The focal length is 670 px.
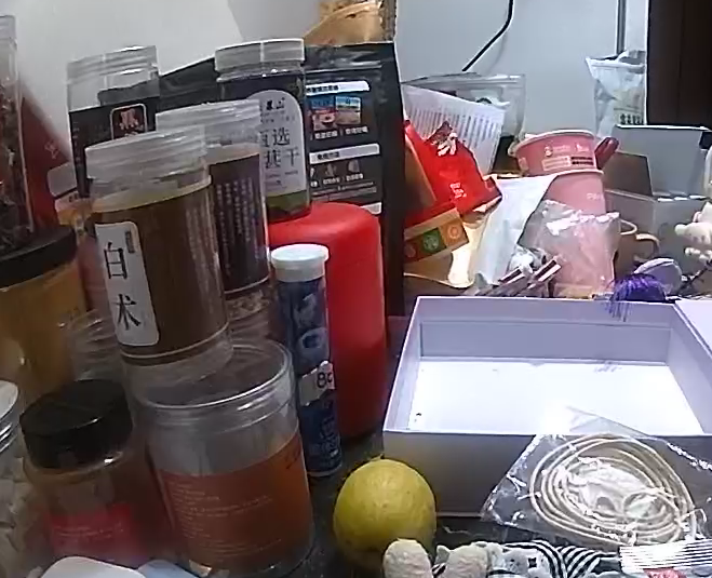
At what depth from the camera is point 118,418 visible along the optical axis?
31.1 centimetres

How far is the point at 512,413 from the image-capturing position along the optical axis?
47.2 cm

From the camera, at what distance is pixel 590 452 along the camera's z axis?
0.316 m

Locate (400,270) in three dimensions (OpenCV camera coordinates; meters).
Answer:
(0.038, -0.016, 0.579)

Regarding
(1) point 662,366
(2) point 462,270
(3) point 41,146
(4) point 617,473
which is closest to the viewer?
(4) point 617,473

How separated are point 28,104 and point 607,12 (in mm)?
1027

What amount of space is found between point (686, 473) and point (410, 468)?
144 mm

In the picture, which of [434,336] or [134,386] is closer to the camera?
[134,386]

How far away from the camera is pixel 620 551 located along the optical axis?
24.8 centimetres

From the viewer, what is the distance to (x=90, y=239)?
41.0cm

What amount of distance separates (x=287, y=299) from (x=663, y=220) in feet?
1.743

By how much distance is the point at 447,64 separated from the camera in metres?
1.173

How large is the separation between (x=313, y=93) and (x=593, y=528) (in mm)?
385

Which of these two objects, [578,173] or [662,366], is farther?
[578,173]

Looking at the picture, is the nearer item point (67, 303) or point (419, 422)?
point (67, 303)

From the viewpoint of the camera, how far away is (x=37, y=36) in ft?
1.328

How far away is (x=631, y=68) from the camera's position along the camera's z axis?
84.7 centimetres

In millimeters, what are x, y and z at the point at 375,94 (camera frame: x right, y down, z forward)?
(11, -162, 536)

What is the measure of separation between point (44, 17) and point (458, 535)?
1.473 ft

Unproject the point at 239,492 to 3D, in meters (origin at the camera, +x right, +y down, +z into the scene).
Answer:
(-0.059, 0.096, 0.311)

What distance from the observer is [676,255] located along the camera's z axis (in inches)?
29.19

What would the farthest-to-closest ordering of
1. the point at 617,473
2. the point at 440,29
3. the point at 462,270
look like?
the point at 440,29 → the point at 462,270 → the point at 617,473

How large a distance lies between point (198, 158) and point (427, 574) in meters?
0.212
